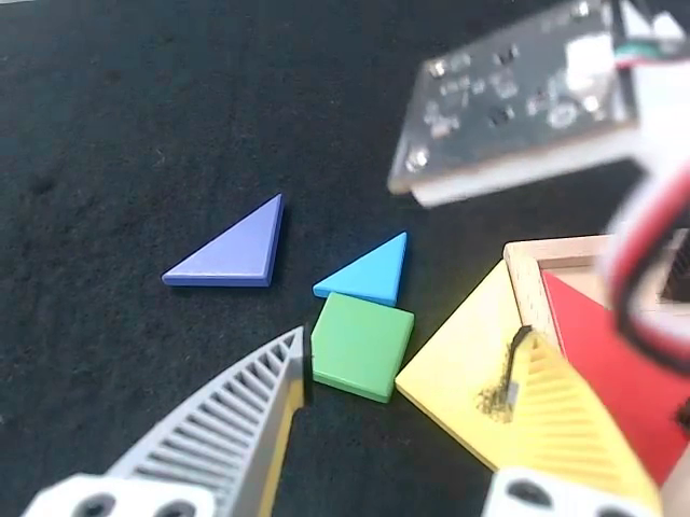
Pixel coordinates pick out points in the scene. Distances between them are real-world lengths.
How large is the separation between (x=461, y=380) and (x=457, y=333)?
0.69 inches

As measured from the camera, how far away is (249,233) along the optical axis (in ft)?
0.71

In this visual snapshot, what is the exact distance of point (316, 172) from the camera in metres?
0.24

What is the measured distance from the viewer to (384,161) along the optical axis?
23.8 cm

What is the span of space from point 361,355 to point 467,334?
3.9 centimetres

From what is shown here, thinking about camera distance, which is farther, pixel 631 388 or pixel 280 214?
pixel 280 214

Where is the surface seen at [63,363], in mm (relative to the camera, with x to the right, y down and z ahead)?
(-109, 45, 199)

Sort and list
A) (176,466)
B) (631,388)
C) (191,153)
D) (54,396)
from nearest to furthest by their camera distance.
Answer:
1. (176,466)
2. (631,388)
3. (54,396)
4. (191,153)

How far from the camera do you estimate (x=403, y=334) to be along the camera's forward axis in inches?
7.09

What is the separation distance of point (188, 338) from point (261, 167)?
0.09m

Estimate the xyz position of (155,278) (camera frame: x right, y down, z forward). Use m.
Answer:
(-0.078, 0.011, 0.216)

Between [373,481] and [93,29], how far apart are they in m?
0.32

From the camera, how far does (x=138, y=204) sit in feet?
0.78

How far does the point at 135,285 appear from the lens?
0.21 metres

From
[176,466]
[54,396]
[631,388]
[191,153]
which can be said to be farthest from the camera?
[191,153]

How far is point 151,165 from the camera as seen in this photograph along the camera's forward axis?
0.826ft

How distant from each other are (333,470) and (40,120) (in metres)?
0.25

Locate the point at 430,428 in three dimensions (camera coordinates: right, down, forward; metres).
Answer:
(0.034, 0.061, 0.172)

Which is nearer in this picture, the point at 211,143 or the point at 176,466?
the point at 176,466

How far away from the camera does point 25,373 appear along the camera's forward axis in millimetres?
199

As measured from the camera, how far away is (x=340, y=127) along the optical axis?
0.25m

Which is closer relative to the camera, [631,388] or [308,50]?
[631,388]

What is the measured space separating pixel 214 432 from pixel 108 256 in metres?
0.16
